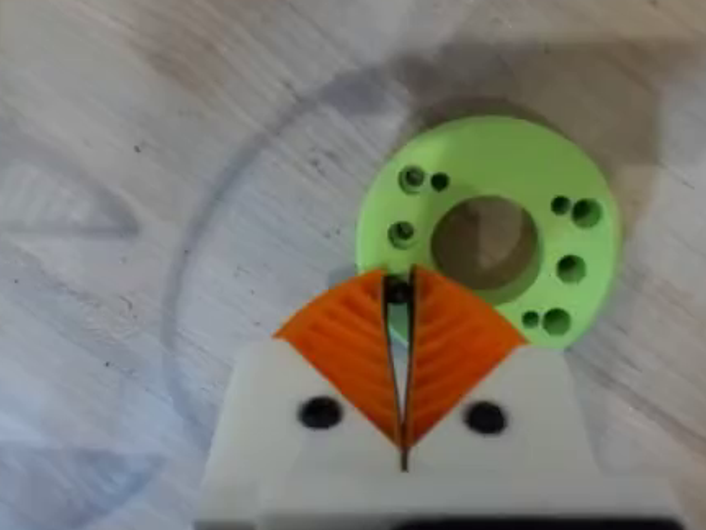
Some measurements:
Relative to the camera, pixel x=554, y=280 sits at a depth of 21.1 centimeters.
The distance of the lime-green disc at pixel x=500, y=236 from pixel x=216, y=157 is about 10.9 centimeters.
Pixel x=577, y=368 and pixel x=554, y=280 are 4.1 centimeters apart.
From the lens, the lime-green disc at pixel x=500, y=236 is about 21.4 centimeters away.
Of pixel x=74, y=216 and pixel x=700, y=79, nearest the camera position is pixel x=700, y=79.
